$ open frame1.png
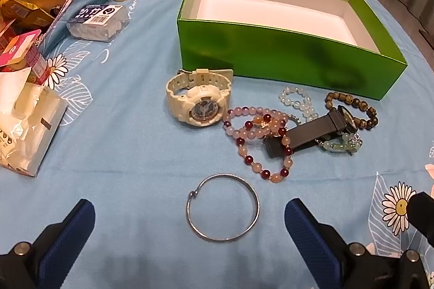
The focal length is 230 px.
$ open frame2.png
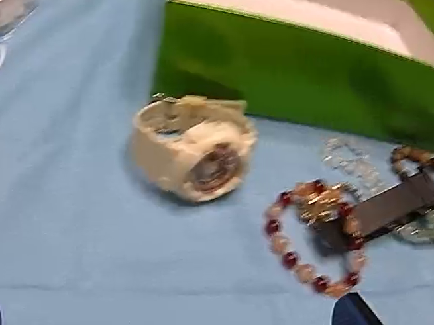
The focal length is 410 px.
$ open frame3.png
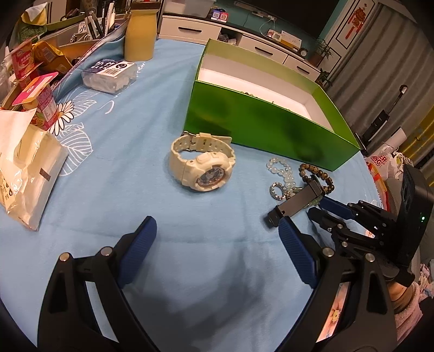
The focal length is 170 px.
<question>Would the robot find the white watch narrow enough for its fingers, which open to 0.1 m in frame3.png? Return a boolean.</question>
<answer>True</answer>
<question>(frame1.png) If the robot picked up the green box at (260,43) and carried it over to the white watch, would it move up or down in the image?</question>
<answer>down</answer>
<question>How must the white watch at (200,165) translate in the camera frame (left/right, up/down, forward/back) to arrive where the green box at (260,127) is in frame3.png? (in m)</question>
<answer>0.064 right, 0.047 up, 0.048 forward</answer>
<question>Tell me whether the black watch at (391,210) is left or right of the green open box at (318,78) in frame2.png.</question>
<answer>right</answer>
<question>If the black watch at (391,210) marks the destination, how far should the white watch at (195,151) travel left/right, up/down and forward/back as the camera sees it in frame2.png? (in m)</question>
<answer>0.114 right, 0.031 down, 0.017 forward</answer>
